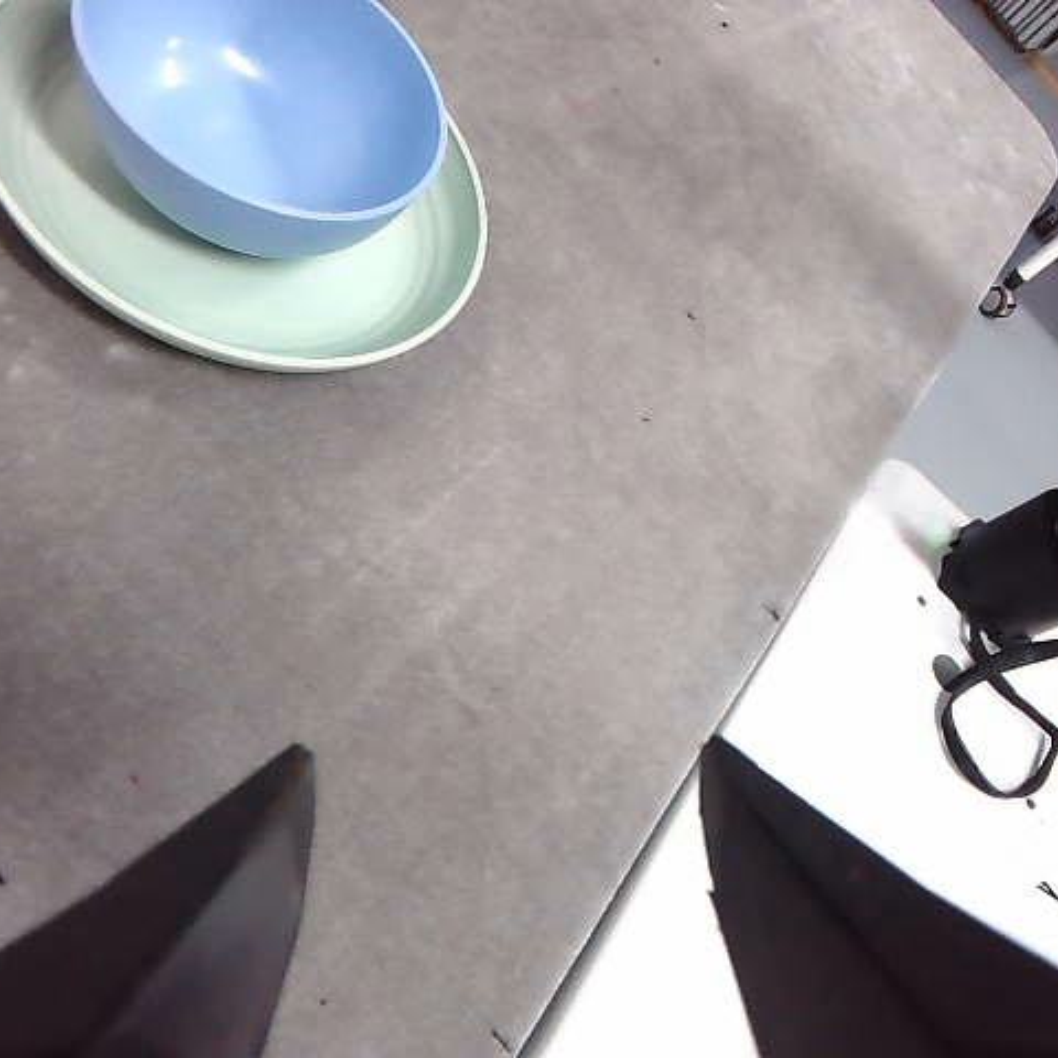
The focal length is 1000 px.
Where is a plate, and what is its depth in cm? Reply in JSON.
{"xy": [353, 307], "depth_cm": 40.6}
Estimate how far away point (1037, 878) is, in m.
0.460
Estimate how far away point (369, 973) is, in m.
0.307
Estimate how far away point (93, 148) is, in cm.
38.2
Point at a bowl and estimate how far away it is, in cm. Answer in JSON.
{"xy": [276, 122], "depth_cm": 42.0}
